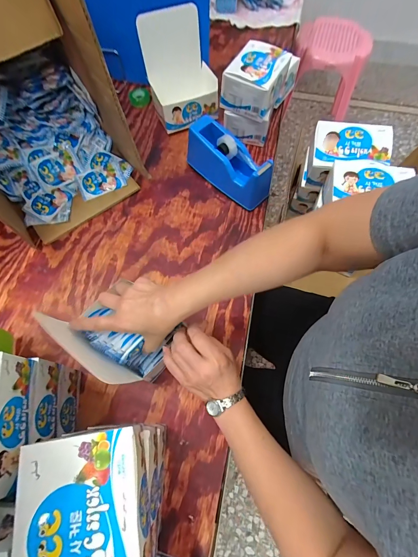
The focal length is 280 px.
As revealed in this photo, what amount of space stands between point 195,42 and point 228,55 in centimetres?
28.4

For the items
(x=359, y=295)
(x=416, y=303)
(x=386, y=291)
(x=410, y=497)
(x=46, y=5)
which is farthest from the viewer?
(x=46, y=5)

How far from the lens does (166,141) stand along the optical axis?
28.97 inches

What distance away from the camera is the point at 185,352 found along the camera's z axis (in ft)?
1.193

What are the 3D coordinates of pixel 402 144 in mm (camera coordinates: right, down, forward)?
(1101, -762, 1624)

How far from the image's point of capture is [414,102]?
1766 millimetres

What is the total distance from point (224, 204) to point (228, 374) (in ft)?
1.338

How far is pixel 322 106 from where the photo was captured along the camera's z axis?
74.08 inches

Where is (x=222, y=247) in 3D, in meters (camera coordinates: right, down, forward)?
(0.027, -0.064, 0.588)

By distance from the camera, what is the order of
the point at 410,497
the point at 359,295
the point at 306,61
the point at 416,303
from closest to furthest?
the point at 410,497 < the point at 416,303 < the point at 359,295 < the point at 306,61

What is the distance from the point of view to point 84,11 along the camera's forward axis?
37.8cm

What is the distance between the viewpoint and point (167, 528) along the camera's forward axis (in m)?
0.406

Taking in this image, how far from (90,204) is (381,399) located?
656 millimetres

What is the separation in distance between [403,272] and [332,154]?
42.6 cm

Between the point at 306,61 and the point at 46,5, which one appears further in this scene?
the point at 306,61

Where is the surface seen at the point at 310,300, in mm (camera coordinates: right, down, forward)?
(232, 51, 638)

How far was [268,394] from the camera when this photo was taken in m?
0.623

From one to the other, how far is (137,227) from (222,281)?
0.344 metres

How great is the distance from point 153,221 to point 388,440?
0.559m

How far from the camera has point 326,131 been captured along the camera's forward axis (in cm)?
59.0

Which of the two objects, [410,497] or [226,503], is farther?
[226,503]

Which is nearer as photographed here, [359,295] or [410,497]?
[410,497]

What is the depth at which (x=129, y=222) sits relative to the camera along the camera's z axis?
2.039 feet
